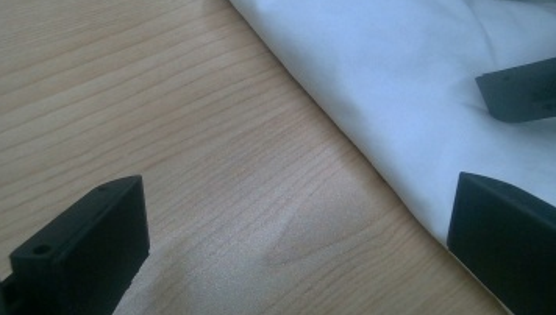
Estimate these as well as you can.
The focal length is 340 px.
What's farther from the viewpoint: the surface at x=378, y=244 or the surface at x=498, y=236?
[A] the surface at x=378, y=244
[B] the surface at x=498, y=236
A
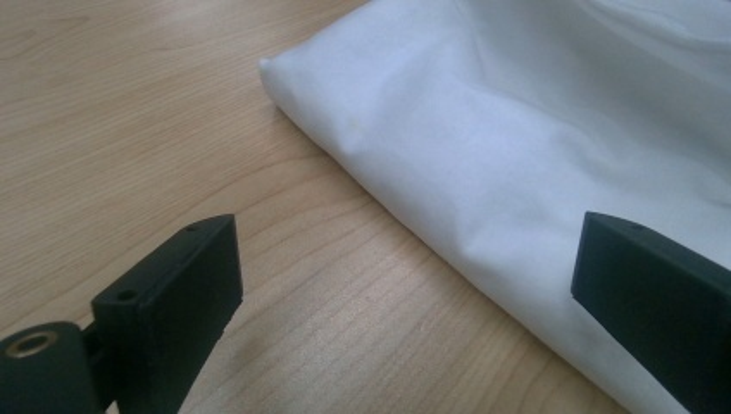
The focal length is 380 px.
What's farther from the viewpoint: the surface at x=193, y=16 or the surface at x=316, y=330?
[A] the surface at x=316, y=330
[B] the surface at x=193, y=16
B
